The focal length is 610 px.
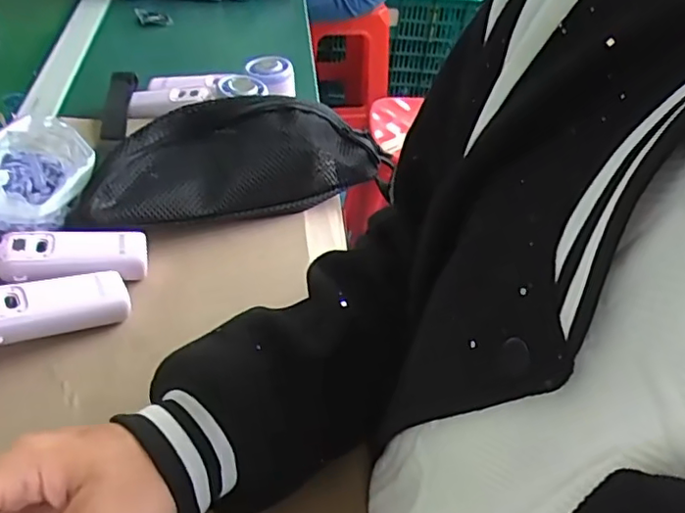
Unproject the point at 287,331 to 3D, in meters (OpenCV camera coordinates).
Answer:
(-0.033, 0.045, 0.366)

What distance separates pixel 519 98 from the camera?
255 mm

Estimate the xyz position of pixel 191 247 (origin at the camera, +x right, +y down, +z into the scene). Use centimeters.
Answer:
(-13.0, -0.8, 52.0)

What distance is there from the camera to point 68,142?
0.537m

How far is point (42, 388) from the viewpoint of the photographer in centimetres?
41.1

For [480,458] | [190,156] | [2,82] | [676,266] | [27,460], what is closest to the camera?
[676,266]

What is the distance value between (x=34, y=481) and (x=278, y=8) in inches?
35.98

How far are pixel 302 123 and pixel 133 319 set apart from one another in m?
0.236

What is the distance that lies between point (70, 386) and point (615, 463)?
0.356 metres

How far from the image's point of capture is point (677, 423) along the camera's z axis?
167mm

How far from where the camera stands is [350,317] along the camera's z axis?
1.213ft

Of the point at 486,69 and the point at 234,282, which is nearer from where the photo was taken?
the point at 486,69

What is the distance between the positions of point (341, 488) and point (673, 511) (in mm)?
226

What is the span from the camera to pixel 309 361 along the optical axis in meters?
0.347

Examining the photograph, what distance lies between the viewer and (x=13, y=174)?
1.700ft

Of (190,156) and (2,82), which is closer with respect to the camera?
(190,156)

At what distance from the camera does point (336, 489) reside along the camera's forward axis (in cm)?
35.2

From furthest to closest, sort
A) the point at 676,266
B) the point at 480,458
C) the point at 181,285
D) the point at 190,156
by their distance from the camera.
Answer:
the point at 190,156
the point at 181,285
the point at 480,458
the point at 676,266

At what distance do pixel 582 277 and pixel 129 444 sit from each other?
0.216 meters

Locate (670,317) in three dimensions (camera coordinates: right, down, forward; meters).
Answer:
(0.096, 0.018, 0.178)

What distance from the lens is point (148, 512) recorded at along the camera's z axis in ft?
0.911

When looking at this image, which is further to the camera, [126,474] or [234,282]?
[234,282]

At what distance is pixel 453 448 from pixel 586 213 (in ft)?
0.374
